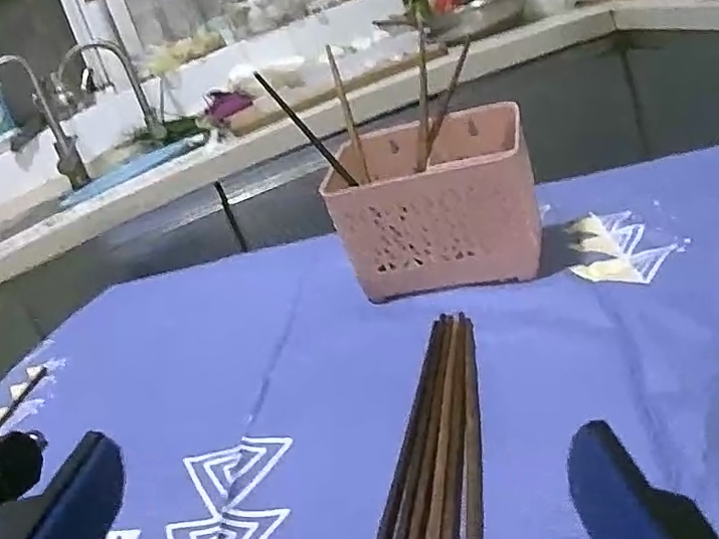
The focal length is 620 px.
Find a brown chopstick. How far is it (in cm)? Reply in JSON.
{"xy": [470, 359], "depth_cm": 40.8}
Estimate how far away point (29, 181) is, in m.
1.349
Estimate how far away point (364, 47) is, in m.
1.041
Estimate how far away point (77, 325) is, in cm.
74.9
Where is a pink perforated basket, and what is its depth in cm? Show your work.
Position in the image: (465, 218)
Edges: (336, 230), (533, 186)
Size in the image = √((533 - 336)² + (230 - 186)²) = 202 px
Physical size ≈ 16.2 cm
Distance from the camera = focal length × physical size / size in the image = 620 × 16.2 / 202 = 49.7 cm
